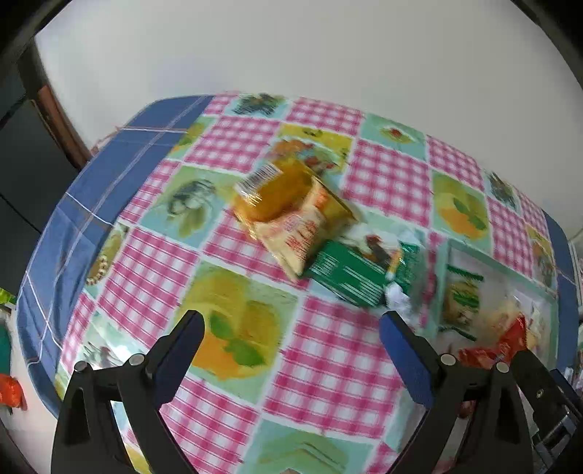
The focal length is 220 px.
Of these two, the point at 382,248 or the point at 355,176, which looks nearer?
the point at 382,248

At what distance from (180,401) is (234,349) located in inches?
3.28

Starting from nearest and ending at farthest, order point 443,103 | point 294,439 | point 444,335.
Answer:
point 294,439 → point 444,335 → point 443,103

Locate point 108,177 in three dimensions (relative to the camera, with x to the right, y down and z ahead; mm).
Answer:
(-355, -144, 312)

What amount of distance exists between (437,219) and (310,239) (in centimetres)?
18.3

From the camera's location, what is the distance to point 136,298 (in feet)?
0.69

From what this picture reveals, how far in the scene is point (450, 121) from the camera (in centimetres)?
27.0

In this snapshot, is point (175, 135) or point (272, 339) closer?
point (272, 339)

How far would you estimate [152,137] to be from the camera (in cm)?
35.4

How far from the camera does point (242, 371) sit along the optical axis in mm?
182

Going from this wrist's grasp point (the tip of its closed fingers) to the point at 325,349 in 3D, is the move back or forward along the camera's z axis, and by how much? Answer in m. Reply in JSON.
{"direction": "forward", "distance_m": 0.061}

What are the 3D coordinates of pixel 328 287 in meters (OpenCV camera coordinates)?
(0.035, 0.034, 0.203)

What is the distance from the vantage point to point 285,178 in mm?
226

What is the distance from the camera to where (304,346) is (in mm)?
193

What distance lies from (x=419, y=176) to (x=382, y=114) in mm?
147

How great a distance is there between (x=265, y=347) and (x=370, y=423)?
0.13 m

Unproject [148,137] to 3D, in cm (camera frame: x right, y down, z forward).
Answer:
(-29.9, -23.7, 35.6)

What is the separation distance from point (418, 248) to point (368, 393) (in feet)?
0.47

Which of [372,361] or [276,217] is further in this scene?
[276,217]

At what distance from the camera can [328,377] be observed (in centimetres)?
17.9

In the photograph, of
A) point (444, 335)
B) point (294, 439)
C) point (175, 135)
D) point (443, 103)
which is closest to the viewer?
point (294, 439)

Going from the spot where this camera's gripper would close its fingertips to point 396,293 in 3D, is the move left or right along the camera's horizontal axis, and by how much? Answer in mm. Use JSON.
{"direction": "right", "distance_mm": 83}

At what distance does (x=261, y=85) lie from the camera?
0.35 m

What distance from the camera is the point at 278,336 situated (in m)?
0.20

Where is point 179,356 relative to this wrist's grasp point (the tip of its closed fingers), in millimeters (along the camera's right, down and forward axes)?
(-47, 10, -52)

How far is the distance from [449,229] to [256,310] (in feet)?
0.84

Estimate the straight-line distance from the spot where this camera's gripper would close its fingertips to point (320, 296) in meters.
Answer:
0.09
